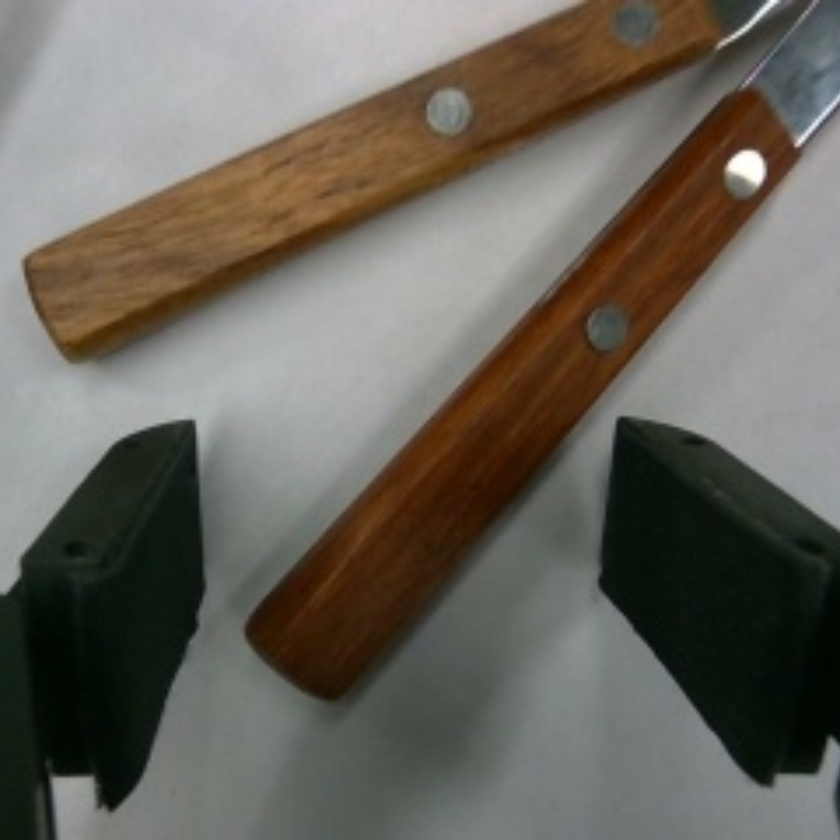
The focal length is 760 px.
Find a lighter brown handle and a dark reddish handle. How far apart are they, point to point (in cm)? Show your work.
Lighter brown handle: pixel (355, 159), depth ≈ 10.1 cm
Dark reddish handle: pixel (512, 435), depth ≈ 9.9 cm
Gap across the image ≈ 4.2 cm
Depth gap = 10.1 − 9.9 = 0.2 cm
Straight-line distance = √(gap across the image² + depth gap²) = √(4.2² + 0.2²) = 4.2 cm
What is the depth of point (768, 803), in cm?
10.5
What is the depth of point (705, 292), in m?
0.11
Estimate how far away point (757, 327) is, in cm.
11.0
